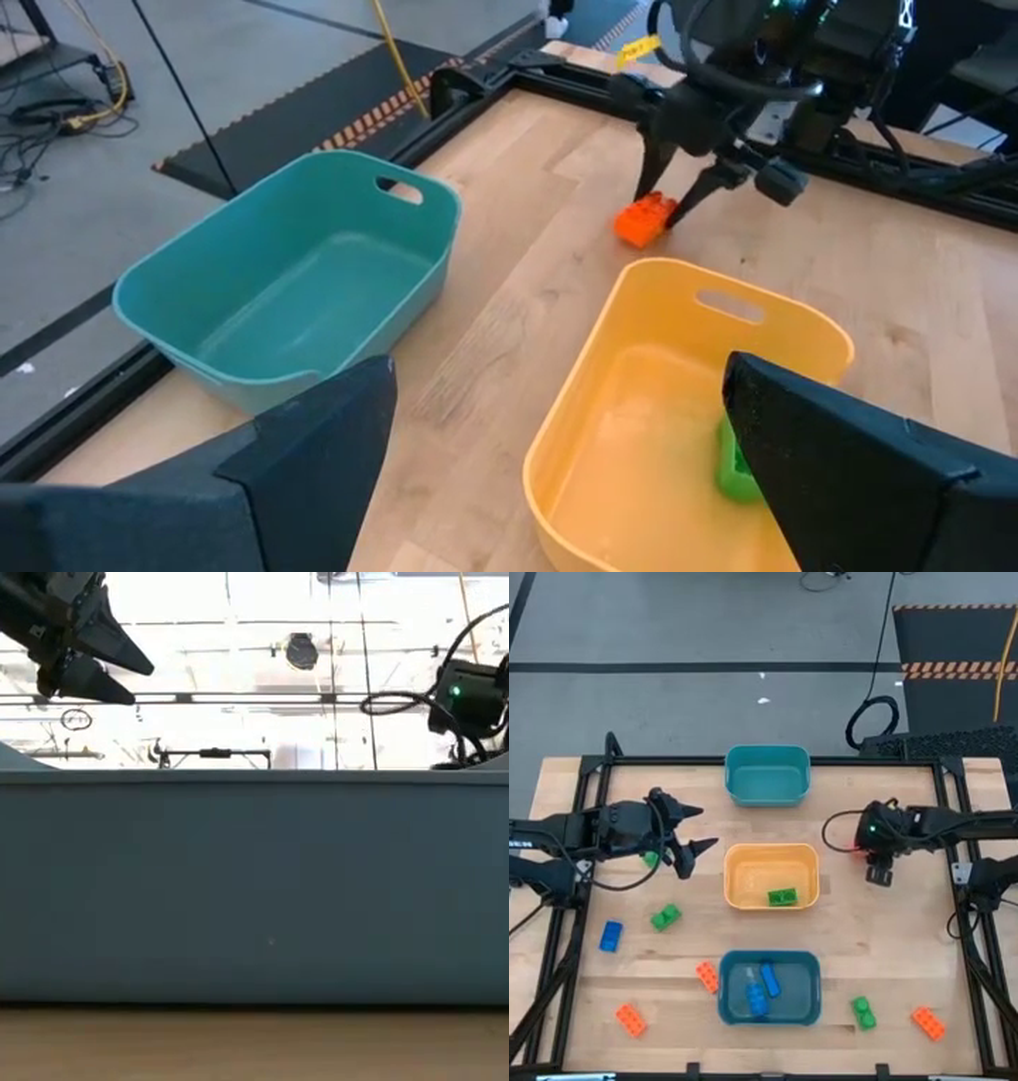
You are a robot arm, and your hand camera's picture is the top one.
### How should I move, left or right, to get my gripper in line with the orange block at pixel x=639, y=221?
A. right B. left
A.

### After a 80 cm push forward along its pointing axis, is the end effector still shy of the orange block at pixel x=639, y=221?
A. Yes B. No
B.

